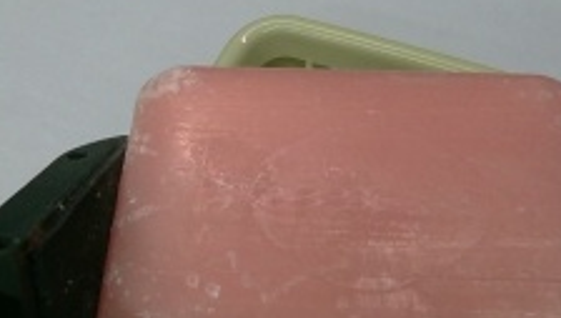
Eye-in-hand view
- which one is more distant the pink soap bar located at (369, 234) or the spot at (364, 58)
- The spot at (364, 58).
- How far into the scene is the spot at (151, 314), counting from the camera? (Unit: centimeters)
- I'd say 7.1 cm.
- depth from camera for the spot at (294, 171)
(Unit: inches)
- Depth: 3.1 in.
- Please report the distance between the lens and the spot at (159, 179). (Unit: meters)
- The camera is 0.080 m from the spot at (159, 179).
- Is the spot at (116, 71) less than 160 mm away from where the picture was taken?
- Nope.
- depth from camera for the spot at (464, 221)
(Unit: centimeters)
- Roughly 7.5 cm.
